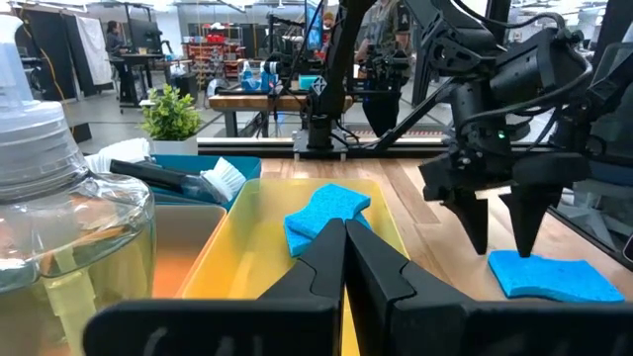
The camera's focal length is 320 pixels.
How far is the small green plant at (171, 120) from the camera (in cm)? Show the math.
Physical span ≈ 11.3 cm
Endpoints: (171, 87), (171, 139)
Apparent span = 139 − 87 = 52 px
Distance from the camera = focal length × physical span ÷ apparent span = 320 × 11.3 ÷ 52 = 69.5 cm
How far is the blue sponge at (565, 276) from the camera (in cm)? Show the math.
Physical span ≈ 11.8 cm
Endpoints: (495, 273), (606, 279)
Apparent span = √((606 − 495)² + (279 − 273)²) = 111 px
Distance from the camera = focal length × physical span ÷ apparent span = 320 × 11.8 ÷ 111 = 34.0 cm
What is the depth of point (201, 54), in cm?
401.9
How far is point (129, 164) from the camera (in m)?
0.513
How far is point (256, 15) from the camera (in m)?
3.858
